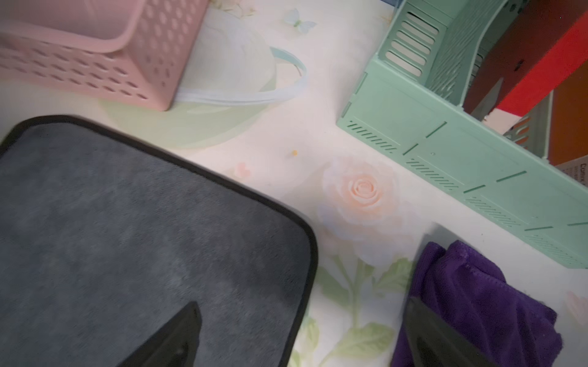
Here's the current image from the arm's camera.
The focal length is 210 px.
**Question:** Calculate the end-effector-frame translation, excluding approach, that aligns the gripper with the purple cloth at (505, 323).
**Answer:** 20.7 centimeters to the right; 11.5 centimeters down

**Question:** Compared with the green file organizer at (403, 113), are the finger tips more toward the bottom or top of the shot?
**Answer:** Bottom

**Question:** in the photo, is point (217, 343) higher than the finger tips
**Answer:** No

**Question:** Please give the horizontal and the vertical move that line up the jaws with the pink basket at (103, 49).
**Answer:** 13.9 centimeters to the left; 10.6 centimeters up

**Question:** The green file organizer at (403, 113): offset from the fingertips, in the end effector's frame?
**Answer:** 9.9 centimeters to the right; 6.0 centimeters up; 14.2 centimeters forward

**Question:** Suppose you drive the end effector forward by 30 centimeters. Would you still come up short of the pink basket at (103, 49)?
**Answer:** No

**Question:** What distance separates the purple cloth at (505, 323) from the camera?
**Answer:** 20.4 centimeters

